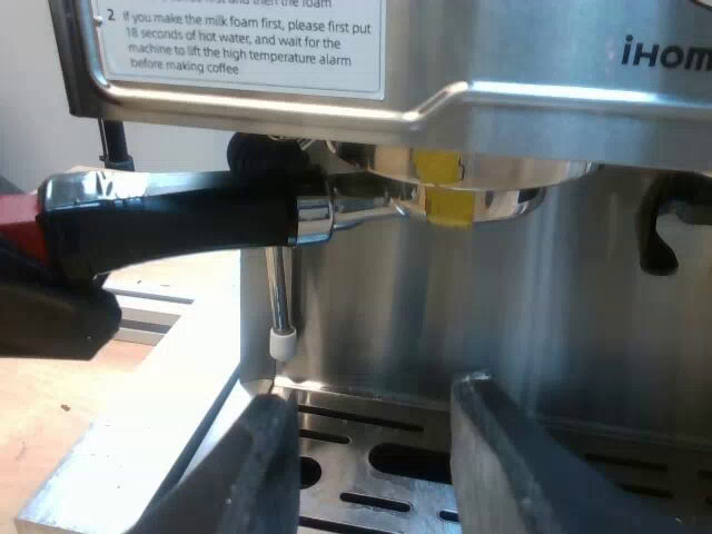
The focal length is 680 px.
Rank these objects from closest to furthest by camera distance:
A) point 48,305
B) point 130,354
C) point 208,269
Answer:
point 48,305
point 130,354
point 208,269

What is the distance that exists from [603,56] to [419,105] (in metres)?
0.040

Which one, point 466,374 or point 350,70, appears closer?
point 350,70

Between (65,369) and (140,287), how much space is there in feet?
0.246

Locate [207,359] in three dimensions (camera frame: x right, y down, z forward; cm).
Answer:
(-8.7, 4.4, 37.5)

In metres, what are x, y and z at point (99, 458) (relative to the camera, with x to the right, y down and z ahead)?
(-0.121, 0.082, 0.311)

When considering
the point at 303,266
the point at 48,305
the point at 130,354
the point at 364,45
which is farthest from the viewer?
the point at 130,354

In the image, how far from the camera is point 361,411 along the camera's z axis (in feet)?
1.092

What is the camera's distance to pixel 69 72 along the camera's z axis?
0.171m

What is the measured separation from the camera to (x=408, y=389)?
339 millimetres

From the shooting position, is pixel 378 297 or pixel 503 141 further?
pixel 378 297

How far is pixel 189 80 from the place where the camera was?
6.51 inches

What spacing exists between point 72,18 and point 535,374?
24.3 centimetres

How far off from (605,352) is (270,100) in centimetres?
21.0

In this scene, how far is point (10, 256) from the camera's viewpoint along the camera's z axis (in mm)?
184

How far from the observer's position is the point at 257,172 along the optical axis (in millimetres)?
214

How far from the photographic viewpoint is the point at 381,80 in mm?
157

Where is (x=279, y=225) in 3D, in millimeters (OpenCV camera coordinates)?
(-27, -17, 210)

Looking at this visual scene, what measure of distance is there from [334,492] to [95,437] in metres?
0.120

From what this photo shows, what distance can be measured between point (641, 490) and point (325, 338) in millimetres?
157

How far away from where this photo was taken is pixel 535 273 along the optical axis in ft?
0.978

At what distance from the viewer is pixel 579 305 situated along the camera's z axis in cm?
30.1

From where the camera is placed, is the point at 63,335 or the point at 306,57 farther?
the point at 63,335
